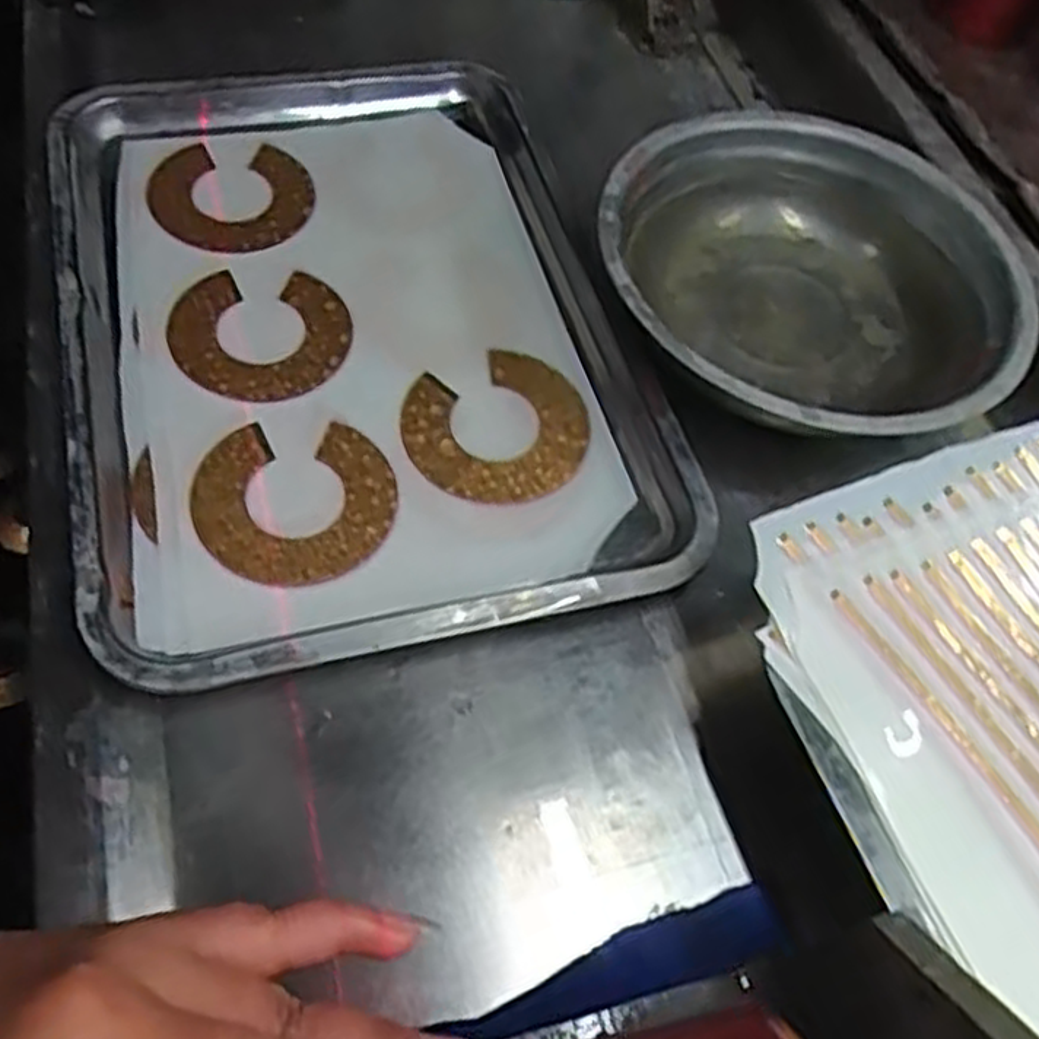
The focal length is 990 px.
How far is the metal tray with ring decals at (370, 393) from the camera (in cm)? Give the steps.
Edges: (65, 487), (713, 491)
Actual size ~ 31.0 cm
Apparent size = sqrt((713 - 65)**2 + (491 - 487)**2) = 648 px
Distance = focal length * actual size / apparent size = 990 * 31.0 / 648 = 47.4 cm
